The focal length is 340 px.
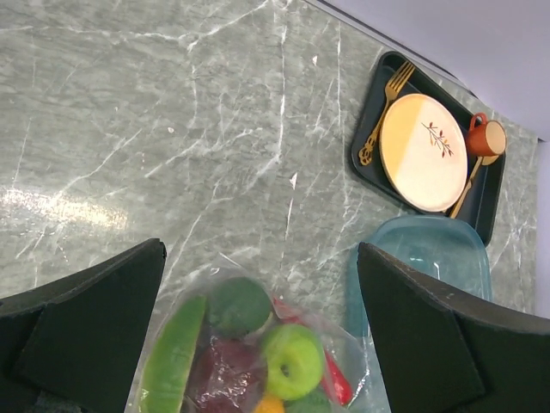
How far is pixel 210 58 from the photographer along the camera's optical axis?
0.443m

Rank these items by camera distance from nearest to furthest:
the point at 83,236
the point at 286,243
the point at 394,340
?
the point at 394,340 → the point at 83,236 → the point at 286,243

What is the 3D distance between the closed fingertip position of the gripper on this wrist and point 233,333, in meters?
0.224

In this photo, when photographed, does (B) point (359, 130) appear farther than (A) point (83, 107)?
Yes

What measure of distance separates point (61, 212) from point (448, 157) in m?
0.604

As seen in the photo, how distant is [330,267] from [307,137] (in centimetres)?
19.2

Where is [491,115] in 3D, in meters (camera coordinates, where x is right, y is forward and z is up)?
(0.460, 0.702, 0.196)

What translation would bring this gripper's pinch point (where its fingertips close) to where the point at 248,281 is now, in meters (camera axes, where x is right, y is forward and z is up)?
(-0.022, 0.231, -0.065)

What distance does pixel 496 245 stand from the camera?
2.151ft

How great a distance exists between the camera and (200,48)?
0.439 metres

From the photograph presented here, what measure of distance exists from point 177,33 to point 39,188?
0.817ft

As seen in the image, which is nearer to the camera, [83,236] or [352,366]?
[83,236]

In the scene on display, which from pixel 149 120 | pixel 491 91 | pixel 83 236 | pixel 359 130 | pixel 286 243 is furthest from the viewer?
pixel 491 91

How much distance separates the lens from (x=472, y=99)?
0.675 m

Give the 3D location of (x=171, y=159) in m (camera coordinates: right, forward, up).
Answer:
(-0.124, 0.407, 0.059)

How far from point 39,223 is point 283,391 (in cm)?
30.7

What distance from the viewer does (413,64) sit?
1.878ft

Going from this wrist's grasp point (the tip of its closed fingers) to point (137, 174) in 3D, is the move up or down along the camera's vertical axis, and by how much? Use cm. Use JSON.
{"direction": "up", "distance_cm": 5.8}

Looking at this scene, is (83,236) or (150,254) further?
(83,236)

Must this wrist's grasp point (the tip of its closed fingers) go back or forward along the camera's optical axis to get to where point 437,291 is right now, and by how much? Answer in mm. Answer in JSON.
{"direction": "back", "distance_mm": 58}

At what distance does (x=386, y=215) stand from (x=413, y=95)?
0.221 meters

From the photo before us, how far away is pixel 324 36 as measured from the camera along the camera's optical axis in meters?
0.529

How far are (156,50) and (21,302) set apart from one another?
0.410 metres

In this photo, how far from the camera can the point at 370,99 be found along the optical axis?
537 mm

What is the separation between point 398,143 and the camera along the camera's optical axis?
1.829 feet

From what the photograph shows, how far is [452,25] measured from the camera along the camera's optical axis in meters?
0.533

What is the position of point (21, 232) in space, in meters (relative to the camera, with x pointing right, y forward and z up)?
(-0.254, 0.335, -0.024)
